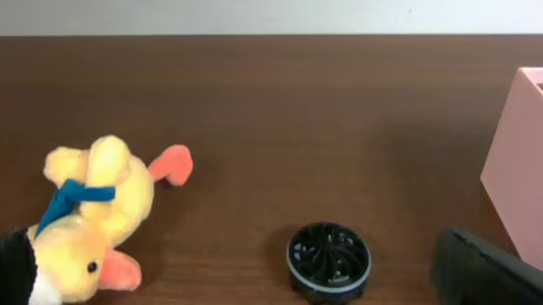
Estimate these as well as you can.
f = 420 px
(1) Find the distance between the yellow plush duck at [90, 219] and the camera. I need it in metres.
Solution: 0.268 metres.
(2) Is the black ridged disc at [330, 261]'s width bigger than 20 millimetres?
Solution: yes
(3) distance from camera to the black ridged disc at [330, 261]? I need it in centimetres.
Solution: Roughly 26.2 centimetres.
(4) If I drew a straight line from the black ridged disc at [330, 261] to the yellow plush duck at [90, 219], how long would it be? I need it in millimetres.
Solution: The distance is about 153 millimetres.
